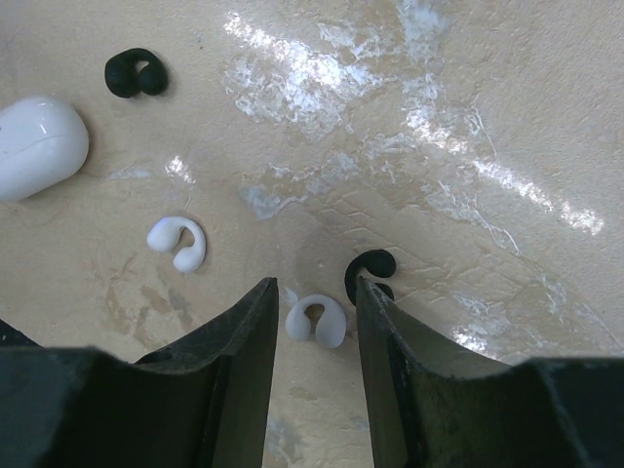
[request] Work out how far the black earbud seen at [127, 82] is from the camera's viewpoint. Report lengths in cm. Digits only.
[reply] 17.2
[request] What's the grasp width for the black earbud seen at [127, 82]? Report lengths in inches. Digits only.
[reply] 1.0
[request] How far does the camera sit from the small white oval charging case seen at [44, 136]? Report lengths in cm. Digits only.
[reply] 17.3
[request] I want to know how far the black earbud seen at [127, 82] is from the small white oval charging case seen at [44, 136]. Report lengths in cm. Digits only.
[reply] 4.5
